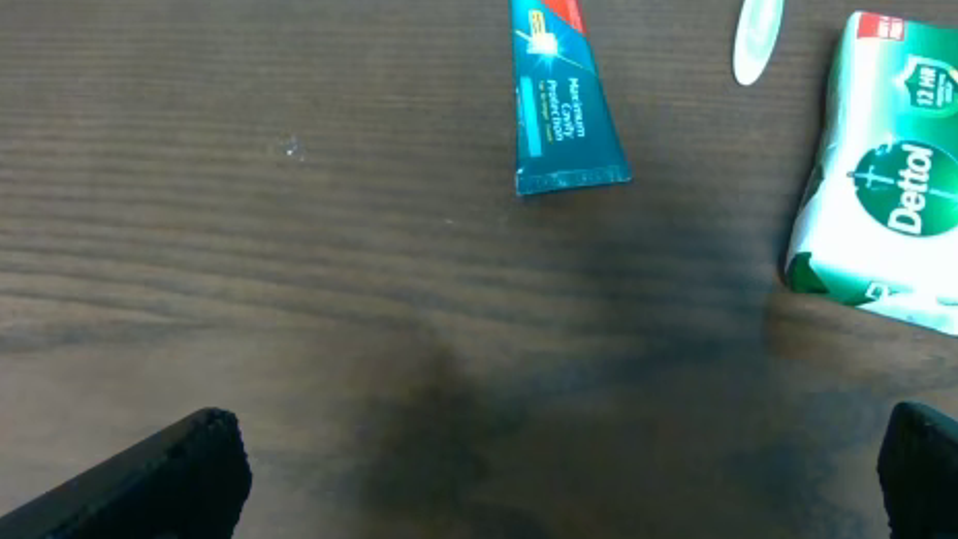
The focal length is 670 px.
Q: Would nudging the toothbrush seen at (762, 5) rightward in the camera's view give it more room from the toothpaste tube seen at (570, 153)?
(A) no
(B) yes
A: B
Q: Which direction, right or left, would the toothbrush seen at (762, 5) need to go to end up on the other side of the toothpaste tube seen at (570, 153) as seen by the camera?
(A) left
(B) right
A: A
